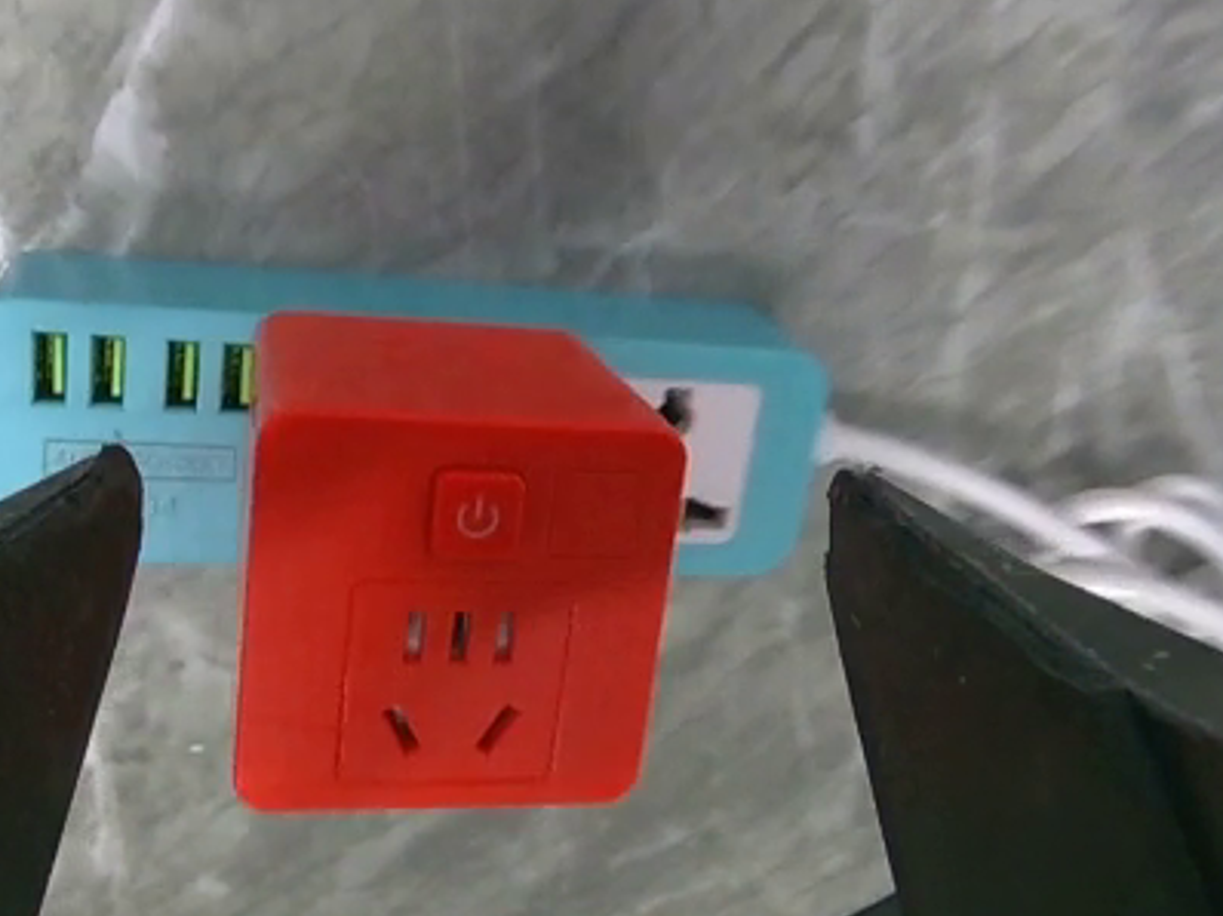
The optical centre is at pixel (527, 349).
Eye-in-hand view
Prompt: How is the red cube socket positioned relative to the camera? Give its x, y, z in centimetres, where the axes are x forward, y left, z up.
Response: 15.8, 0.8, -1.9

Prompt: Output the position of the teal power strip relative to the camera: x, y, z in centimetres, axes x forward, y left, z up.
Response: 20.3, 7.4, 0.0

